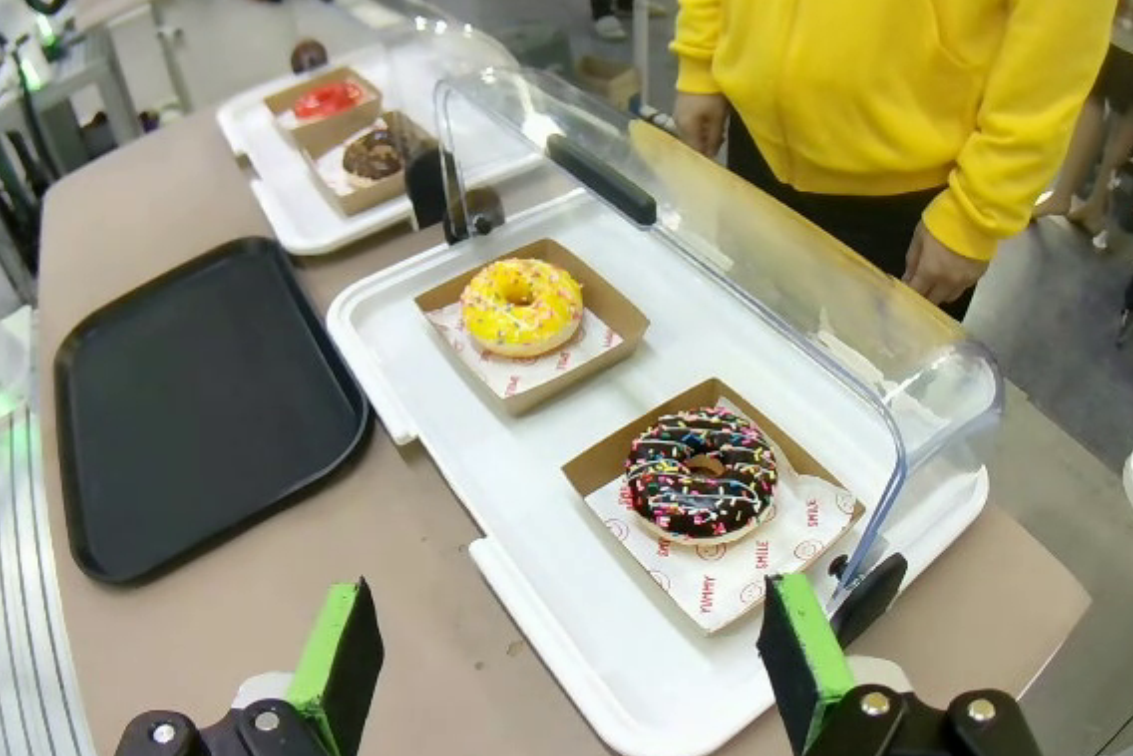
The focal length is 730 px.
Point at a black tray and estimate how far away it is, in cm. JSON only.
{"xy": [208, 399], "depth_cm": 55.6}
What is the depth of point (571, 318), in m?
0.545
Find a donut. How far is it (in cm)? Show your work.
Pixel: (701, 471)
Opposite edges: (631, 495), (772, 459)
Size in pixels = √((772 − 631)² + (495 − 459)²) = 146 px
Real size ≈ 9.0 cm
Distance = focal length × real size ÷ size in pixels = 730 × 9.0 ÷ 146 = 45.0 cm
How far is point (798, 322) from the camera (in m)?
0.314
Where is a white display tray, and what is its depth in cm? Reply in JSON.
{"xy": [665, 691], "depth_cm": 37.2}
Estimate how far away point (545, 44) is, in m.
2.284
